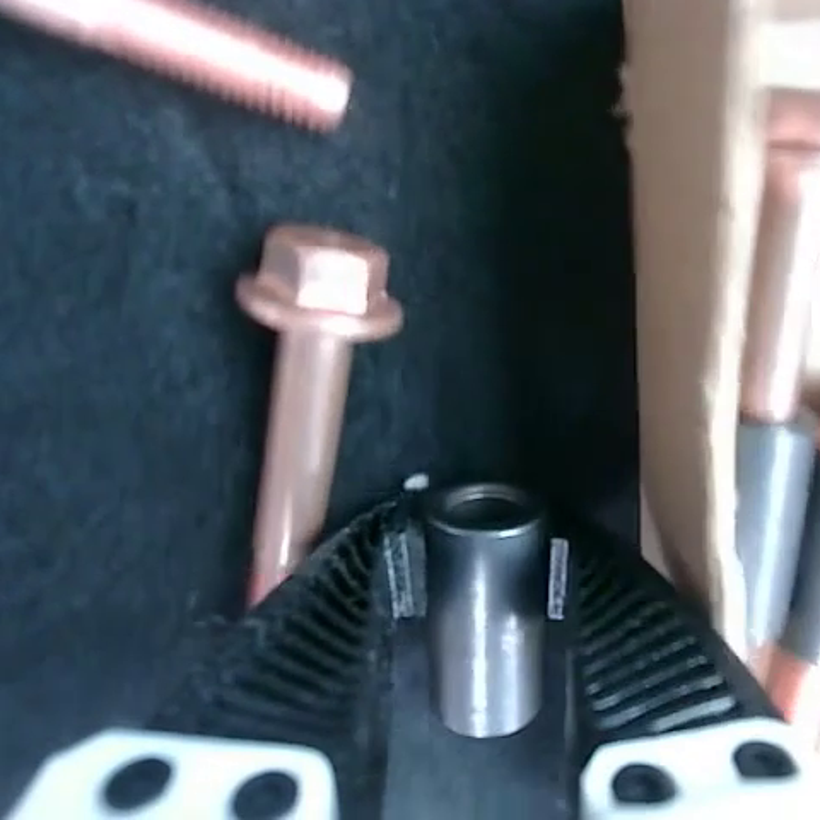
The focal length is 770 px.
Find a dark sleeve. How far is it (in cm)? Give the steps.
Position in the image: (480, 624)
Opposite edges: (493, 485), (505, 735)
Apparent size = √((505 - 493)² + (735 - 485)²) = 250 px
Physical size ≈ 4.1 cm
Distance from the camera = focal length · physical size / apparent size = 770 · 4.1 / 250 = 12.6 cm
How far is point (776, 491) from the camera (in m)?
0.128
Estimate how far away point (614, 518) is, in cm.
14.8
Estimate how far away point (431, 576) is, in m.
0.122
